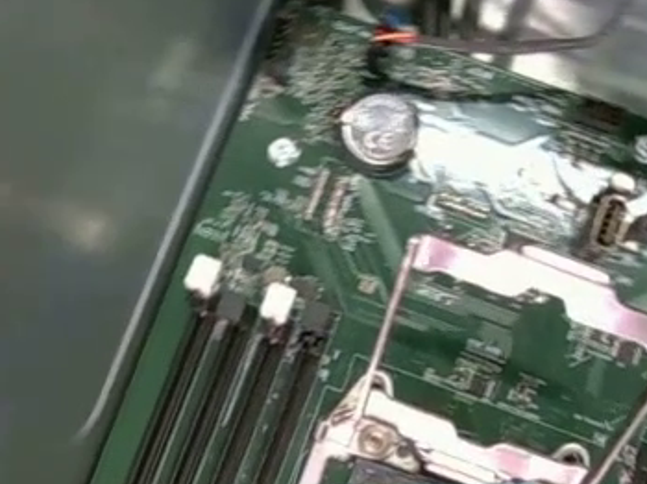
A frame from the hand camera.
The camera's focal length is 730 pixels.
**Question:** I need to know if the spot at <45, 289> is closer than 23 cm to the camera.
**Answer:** Yes

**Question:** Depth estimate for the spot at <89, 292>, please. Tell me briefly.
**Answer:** Estimated at 16.9 cm.

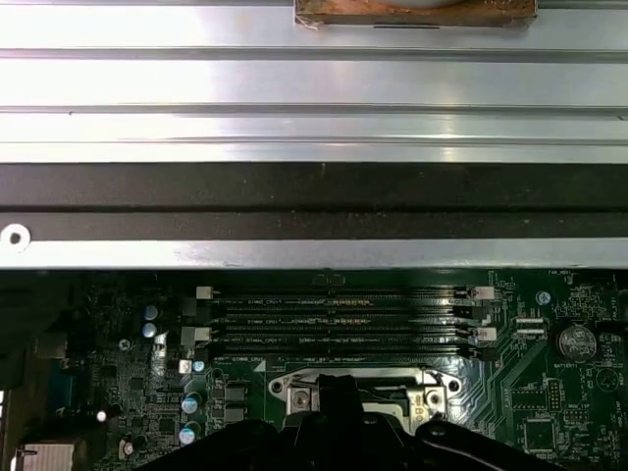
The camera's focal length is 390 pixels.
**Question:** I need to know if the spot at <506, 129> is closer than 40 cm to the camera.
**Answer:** Yes

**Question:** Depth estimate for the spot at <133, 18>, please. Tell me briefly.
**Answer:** Estimated at 25.7 cm.

